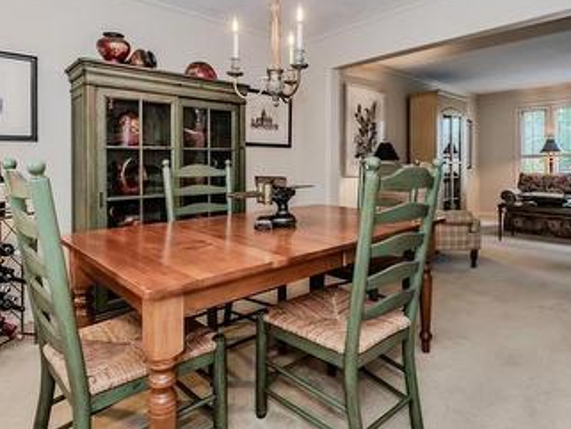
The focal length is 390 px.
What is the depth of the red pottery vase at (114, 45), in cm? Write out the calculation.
Opposite edges: (95, 47), (131, 47)
Physical size ≈ 23.7 cm
Size in the image = 131 - 95 = 36 px
Distance from the camera = focal length * physical size / size in the image = 390 * 23.7 / 36 = 256.8 cm
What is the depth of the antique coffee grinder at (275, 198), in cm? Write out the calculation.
Opposite edges: (230, 197), (312, 186)
Physical size ≈ 39.8 cm
Size in the image = sqrt((312 - 230)^2 + (197 - 186)^2) = 83 px
Distance from the camera = focal length * physical size / size in the image = 390 * 39.8 / 83 = 187.0 cm
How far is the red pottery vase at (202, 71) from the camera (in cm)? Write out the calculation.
Opposite edges: (185, 68), (217, 75)
Physical size ≈ 25.7 cm
Size in the image = sqrt((217 - 185)^2 + (75 - 68)^2) = 33 px
Distance from the camera = focal length * physical size / size in the image = 390 * 25.7 / 33 = 303.7 cm
